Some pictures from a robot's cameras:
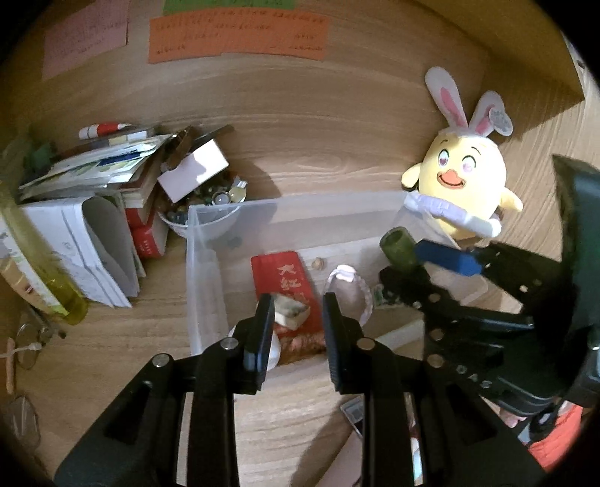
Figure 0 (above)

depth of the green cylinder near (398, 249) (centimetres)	25.0
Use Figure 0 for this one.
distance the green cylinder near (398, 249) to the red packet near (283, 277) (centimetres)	13.4
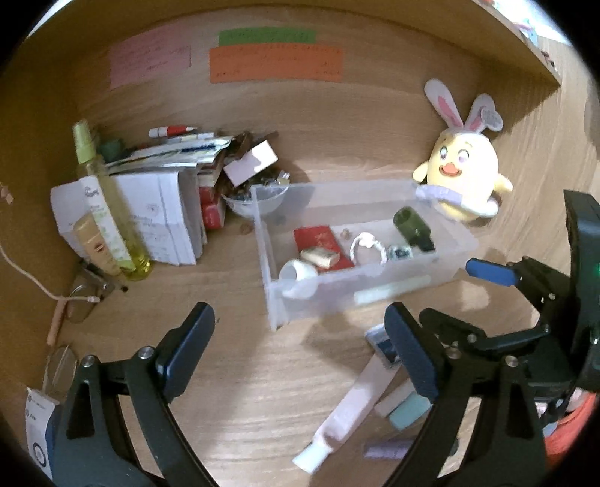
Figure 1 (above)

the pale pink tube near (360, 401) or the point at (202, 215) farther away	point at (202, 215)
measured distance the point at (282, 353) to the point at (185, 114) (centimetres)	36.1
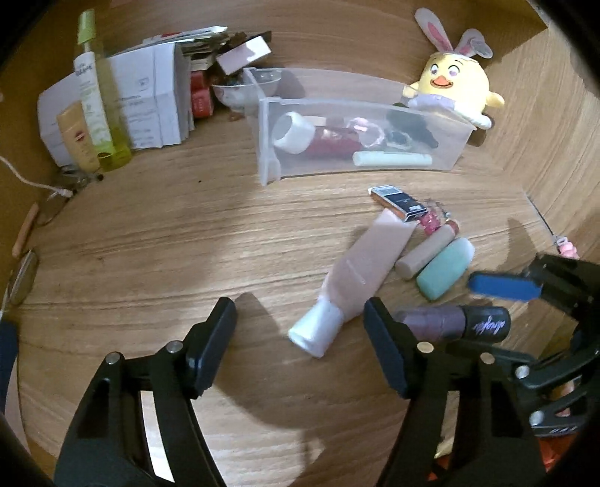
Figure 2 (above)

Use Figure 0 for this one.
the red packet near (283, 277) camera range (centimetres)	23.3
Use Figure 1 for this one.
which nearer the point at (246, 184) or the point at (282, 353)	point at (282, 353)
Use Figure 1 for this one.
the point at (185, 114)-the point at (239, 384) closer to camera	point at (239, 384)
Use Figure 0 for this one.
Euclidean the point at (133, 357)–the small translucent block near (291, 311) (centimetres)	16.1
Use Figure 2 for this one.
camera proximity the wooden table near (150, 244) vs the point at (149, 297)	point at (149, 297)
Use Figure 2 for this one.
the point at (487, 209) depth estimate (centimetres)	21.0
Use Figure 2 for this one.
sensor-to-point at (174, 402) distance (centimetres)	4.7
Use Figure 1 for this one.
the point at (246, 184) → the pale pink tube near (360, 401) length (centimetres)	30.7
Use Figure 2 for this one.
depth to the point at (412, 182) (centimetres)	22.0
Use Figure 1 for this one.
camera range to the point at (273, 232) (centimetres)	33.5
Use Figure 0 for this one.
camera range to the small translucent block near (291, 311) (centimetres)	17.8
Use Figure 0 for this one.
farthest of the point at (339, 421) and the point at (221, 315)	point at (221, 315)
